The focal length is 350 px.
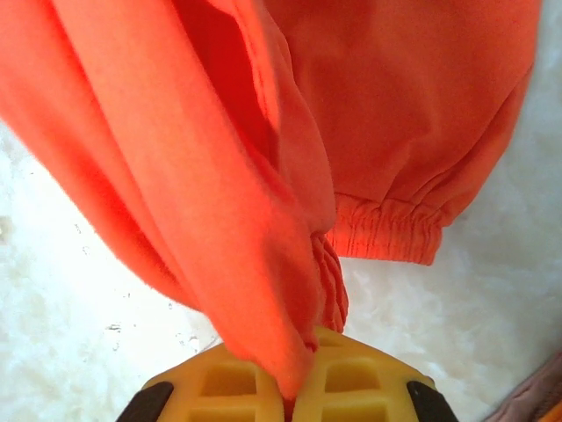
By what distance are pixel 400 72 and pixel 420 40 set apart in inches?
1.03

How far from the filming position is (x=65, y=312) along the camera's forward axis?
24.1cm

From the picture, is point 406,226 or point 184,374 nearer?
point 184,374

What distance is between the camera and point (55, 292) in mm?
240

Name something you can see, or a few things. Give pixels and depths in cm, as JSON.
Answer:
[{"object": "gathered waistband", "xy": [386, 233], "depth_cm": 23.3}]

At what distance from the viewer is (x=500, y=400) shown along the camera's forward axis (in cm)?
25.8

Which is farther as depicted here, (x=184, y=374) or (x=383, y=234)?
(x=383, y=234)

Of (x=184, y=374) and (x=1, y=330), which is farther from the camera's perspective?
(x=1, y=330)

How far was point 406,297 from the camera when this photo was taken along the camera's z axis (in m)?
0.25

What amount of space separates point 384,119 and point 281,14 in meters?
0.10

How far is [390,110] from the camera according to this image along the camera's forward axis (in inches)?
9.12

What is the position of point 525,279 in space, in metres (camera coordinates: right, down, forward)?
(0.185, 0.049, 0.259)

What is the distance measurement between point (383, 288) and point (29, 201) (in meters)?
0.26

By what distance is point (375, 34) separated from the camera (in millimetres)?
226

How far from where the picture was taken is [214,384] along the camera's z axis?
7.1cm

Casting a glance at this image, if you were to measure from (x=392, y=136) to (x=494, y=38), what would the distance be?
0.10 meters

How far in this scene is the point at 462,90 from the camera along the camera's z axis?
9.35 inches

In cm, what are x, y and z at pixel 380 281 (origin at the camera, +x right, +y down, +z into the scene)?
(7.3, 4.9, 25.3)
